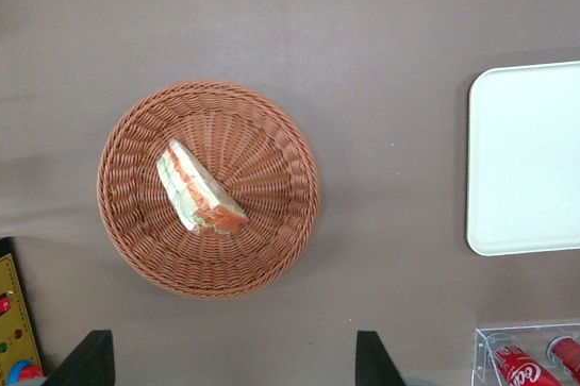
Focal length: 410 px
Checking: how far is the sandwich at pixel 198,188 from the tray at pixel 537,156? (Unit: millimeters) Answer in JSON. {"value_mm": 475}
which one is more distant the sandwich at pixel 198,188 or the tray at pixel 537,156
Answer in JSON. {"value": "tray"}
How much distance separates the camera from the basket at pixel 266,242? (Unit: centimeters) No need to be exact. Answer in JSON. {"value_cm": 60}
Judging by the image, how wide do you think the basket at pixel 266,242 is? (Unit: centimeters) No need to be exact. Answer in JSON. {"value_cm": 29}
